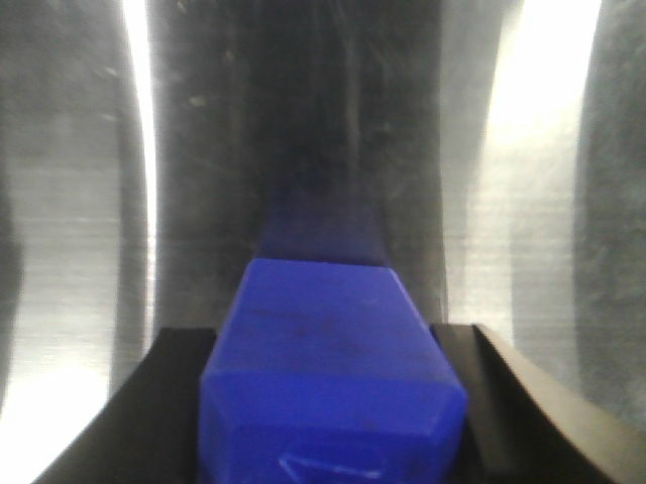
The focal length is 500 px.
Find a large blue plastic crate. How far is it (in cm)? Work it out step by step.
Position in the image: (330, 385)
Endpoints: (204, 371), (452, 371)
Size in pixels = 452 - 204 = 248 px
Actual size ≈ 3.6 cm
Depth = focal length × actual size / size in pixels = 500 × 3.6 / 248 = 7.3 cm
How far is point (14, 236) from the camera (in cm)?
15.3
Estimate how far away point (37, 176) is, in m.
0.150
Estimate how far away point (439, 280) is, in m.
0.158
